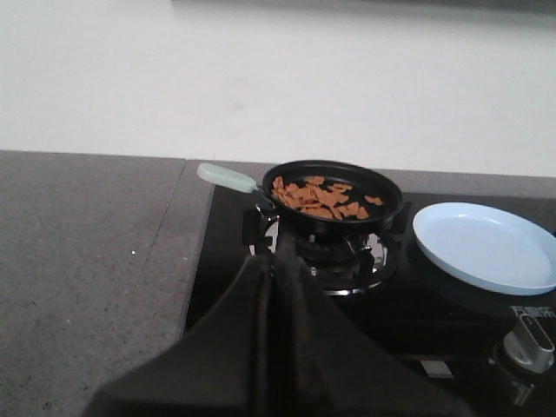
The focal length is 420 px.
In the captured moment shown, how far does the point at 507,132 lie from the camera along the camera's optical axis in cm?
77.5

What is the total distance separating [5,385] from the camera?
13.71 inches

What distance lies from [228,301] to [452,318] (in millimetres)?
416

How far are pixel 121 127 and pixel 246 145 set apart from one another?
0.713 ft

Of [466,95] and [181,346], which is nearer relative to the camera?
[181,346]

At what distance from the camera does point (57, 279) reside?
0.465 metres

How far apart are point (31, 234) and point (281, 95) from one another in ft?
1.393

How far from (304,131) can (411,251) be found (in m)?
0.305

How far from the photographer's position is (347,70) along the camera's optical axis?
0.709 m

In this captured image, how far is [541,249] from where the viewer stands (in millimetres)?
556

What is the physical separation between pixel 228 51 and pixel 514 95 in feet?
1.625

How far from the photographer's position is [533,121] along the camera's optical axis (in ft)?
2.512

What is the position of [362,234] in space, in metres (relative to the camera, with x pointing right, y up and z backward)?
(0.090, -0.049, -0.455)

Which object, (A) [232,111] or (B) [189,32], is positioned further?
(A) [232,111]

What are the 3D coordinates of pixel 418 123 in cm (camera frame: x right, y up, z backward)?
(24.8, 11.6, -75.9)

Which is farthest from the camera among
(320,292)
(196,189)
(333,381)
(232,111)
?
(232,111)

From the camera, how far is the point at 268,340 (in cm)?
9.0

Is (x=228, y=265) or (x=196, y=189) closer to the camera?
(x=228, y=265)

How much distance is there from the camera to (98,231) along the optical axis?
0.549m

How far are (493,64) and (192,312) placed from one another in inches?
24.49

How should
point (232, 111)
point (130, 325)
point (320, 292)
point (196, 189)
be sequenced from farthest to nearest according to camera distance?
1. point (232, 111)
2. point (196, 189)
3. point (130, 325)
4. point (320, 292)

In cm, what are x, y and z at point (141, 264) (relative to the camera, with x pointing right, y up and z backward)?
(-15.9, -8.7, -49.5)

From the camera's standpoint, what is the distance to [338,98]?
2.400 ft
